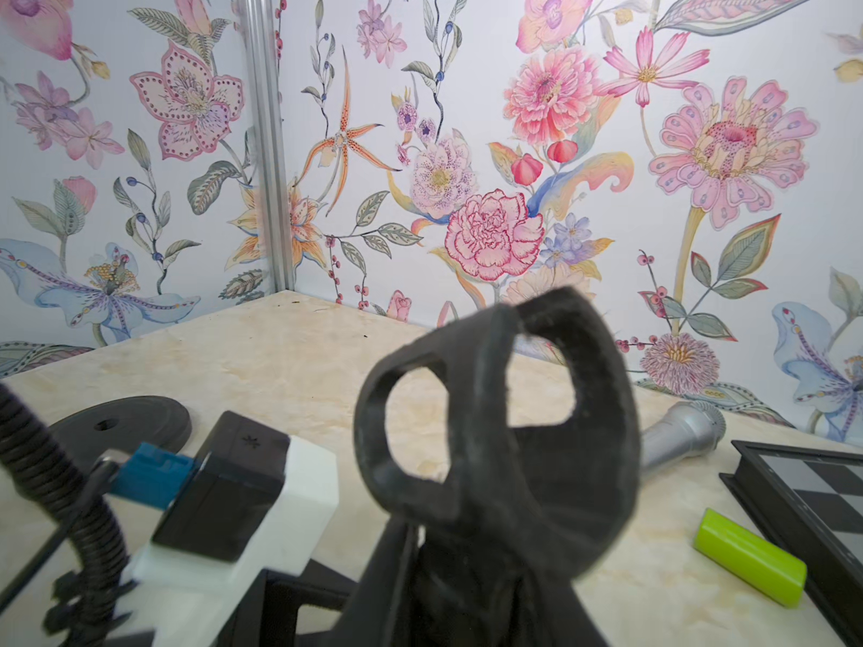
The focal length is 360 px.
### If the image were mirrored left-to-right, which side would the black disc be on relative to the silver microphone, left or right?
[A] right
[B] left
A

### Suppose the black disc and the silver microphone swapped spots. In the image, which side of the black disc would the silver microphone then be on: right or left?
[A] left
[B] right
A

